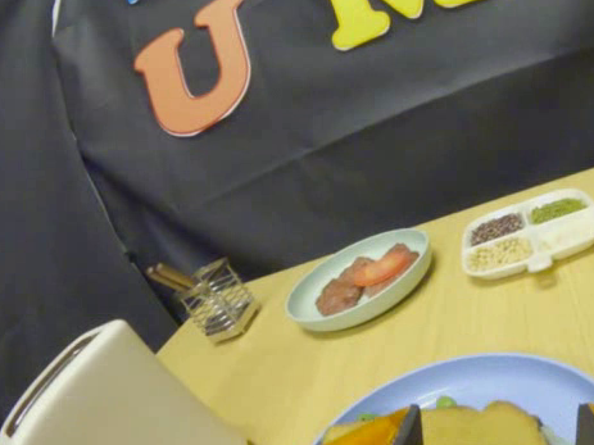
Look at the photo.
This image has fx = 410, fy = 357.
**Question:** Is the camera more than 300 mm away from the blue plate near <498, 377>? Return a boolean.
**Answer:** False

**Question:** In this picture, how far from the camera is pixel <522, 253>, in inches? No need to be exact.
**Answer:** Approx. 14 in.

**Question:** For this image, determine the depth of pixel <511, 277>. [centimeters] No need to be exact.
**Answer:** Approx. 36 cm.

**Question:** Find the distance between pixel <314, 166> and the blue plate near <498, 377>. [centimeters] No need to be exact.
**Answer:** Approx. 65 cm.

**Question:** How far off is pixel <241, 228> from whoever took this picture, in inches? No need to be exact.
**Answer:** Approx. 37 in.

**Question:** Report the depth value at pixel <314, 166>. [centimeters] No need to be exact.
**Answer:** Approx. 82 cm.

